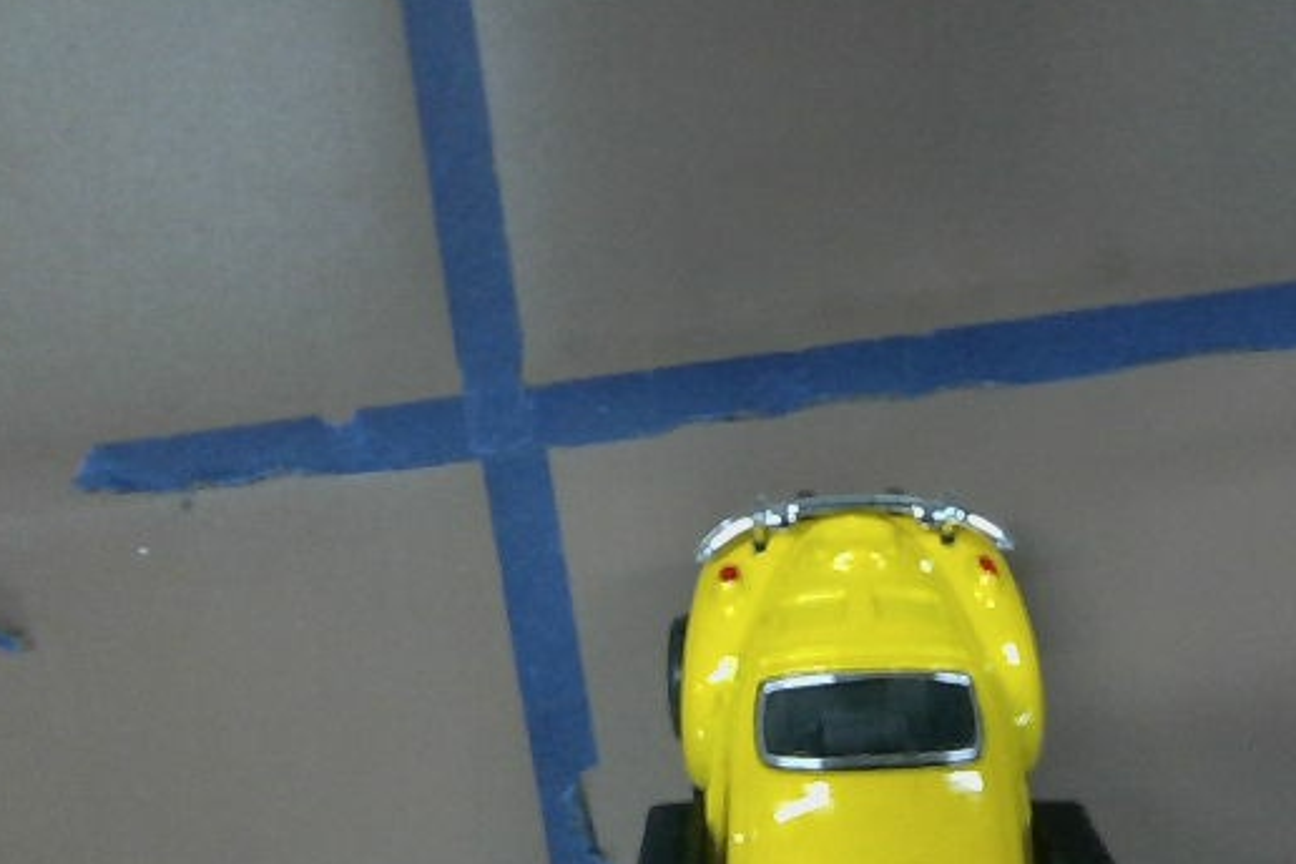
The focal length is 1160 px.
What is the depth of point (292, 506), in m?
0.17
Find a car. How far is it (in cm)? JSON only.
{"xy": [855, 669], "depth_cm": 14.4}
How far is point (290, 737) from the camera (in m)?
0.18
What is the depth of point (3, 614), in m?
0.18
